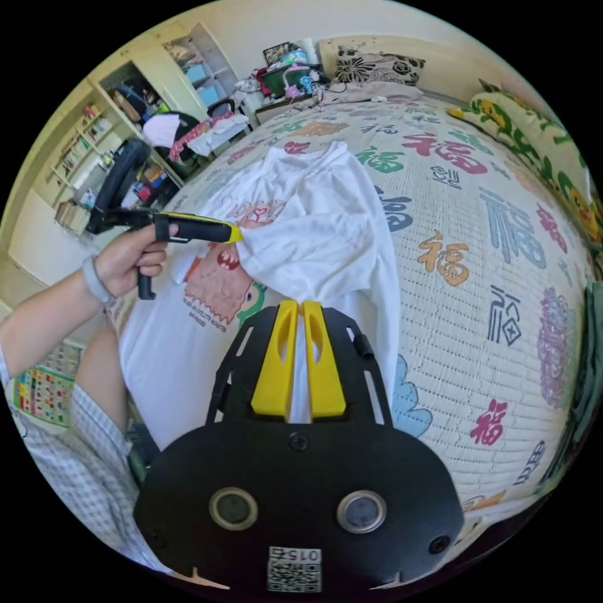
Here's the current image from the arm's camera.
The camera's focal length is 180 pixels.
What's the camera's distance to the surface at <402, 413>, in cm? 13.1 cm
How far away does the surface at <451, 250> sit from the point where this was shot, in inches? 6.4 in
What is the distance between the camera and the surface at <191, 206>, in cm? 43.3 cm
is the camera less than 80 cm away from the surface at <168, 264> yes
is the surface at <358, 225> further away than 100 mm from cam yes
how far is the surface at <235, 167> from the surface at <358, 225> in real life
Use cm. 51.8 cm
